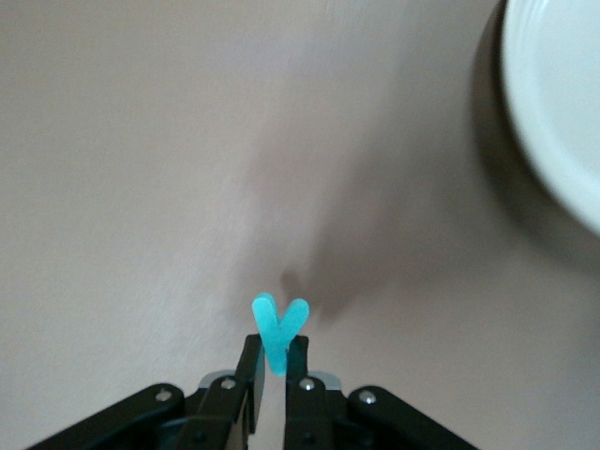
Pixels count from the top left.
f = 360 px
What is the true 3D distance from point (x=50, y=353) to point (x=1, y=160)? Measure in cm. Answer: 11.0 cm
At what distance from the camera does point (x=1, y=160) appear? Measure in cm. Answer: 19.5 cm
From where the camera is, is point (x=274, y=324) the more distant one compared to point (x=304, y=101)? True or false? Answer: false
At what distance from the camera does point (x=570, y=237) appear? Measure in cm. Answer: 18.8 cm
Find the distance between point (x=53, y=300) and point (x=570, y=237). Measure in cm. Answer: 28.1 cm
